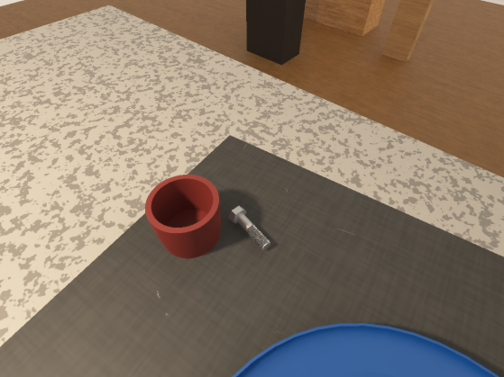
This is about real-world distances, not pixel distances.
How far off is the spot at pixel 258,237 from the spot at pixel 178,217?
8.2 cm.
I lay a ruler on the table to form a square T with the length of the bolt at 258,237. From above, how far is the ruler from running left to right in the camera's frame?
39°.
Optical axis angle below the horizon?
50°.
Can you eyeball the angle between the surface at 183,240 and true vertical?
2°.
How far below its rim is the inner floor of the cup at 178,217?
4.4 cm.
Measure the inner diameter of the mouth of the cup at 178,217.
5.2 cm.
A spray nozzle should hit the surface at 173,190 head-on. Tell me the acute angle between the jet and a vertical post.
88°.
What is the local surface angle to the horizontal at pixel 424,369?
21°.
